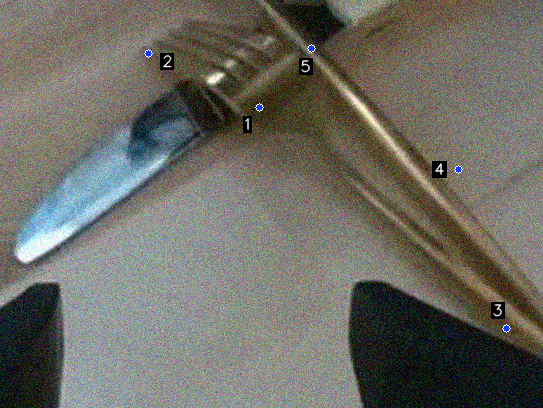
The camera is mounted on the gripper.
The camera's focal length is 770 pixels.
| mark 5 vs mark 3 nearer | mark 3 |
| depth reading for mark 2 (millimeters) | 207 |
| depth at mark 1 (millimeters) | 201 |
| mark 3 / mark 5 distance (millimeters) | 86 |
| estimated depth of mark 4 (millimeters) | 203 |
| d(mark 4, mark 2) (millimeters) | 86 |
